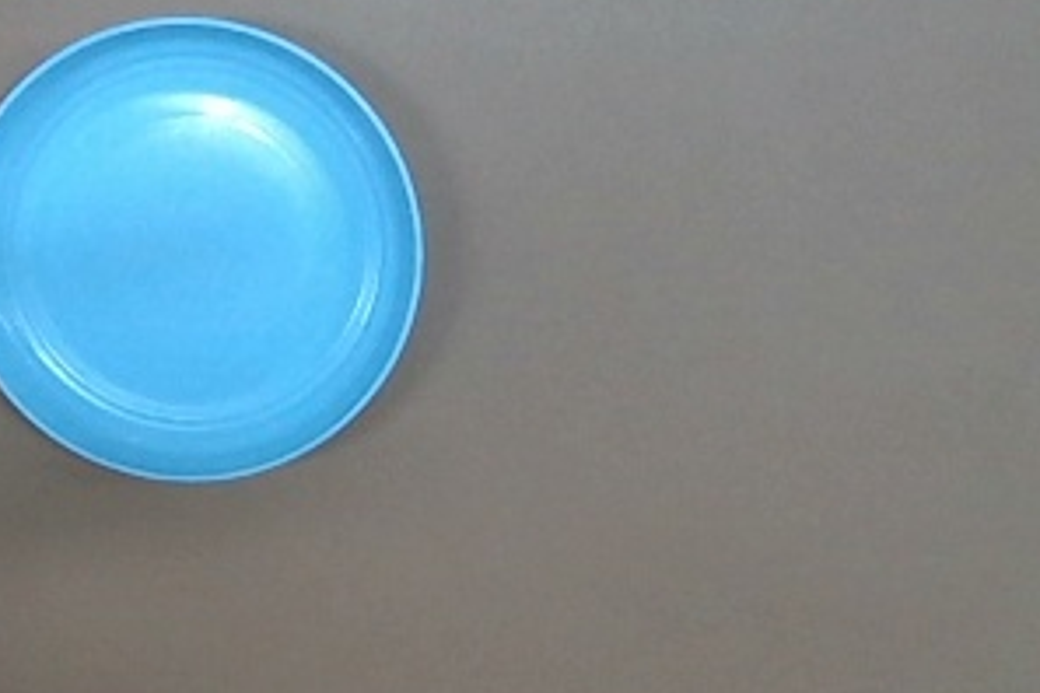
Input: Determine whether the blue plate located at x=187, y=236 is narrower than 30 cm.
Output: yes
